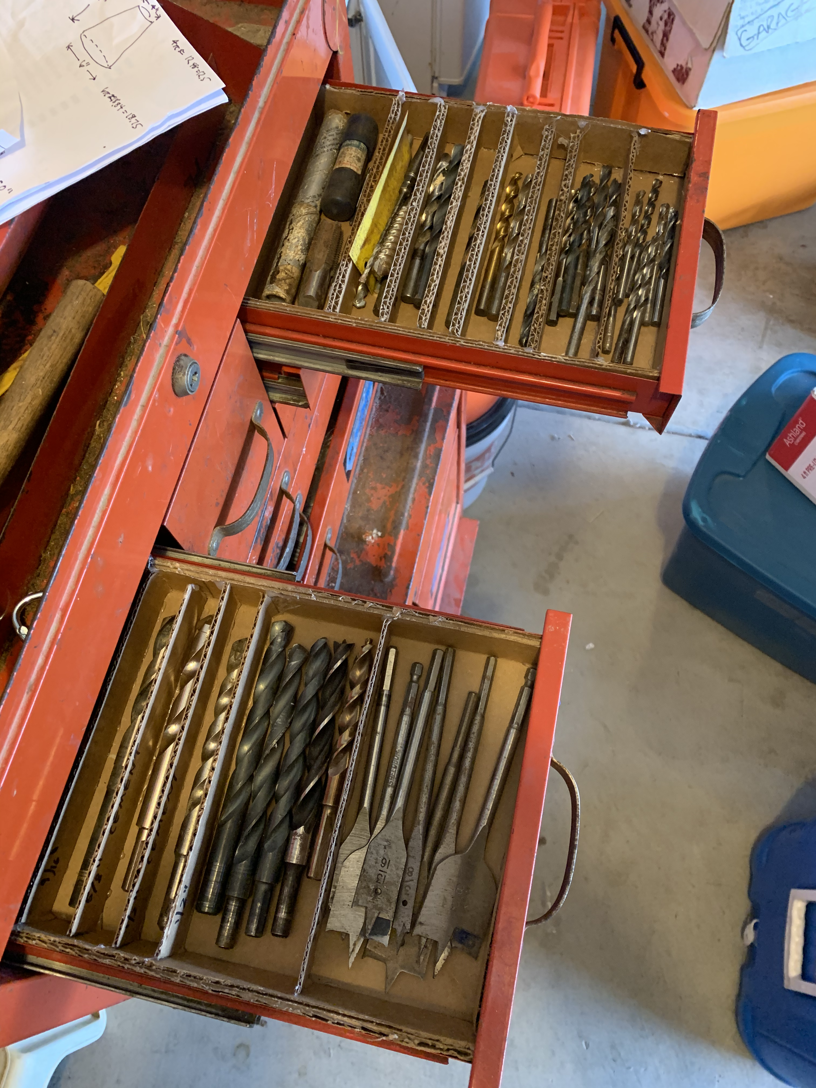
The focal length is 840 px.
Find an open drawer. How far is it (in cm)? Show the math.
Position in the image: (502, 257)
Opposite edges: (260, 257), (697, 254)
Apparent size = √((697 - 260)² + (257 - 254)²) = 437 px
Actual size ≈ 25.7 cm
Distance = focal length × actual size / apparent size = 840 × 25.7 / 437 = 49.4 cm
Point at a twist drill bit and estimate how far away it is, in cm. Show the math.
Position in the image: (260, 796)
Opposite edges: (223, 947), (299, 644)
Apparent size = √((299 - 223)² + (947 - 644)²) = 312 px
Actual size ≈ 15.3 cm
Distance = focal length × actual size / apparent size = 840 × 15.3 / 312 = 41.2 cm
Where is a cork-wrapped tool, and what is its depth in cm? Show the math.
Position in the image: (305, 212)
Opposite edges: (279, 299), (337, 110)
Apparent size = √((337 - 279)² + (299 - 110)²) = 198 px
Actual size ≈ 11.6 cm
Distance = focal length × actual size / apparent size = 840 × 11.6 / 198 = 49.2 cm
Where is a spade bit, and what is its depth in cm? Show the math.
Position in the image: (361, 828)
Opposite edges: (348, 963), (396, 652)
Apparent size = √((396 - 348)² + (963 - 652)²) = 315 px
Actual size ≈ 15.0 cm
Distance = focal length × actual size / apparent size = 840 × 15.0 / 315 = 40.0 cm
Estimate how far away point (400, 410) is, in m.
0.677
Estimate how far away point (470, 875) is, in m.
0.397
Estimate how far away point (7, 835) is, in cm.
33.1
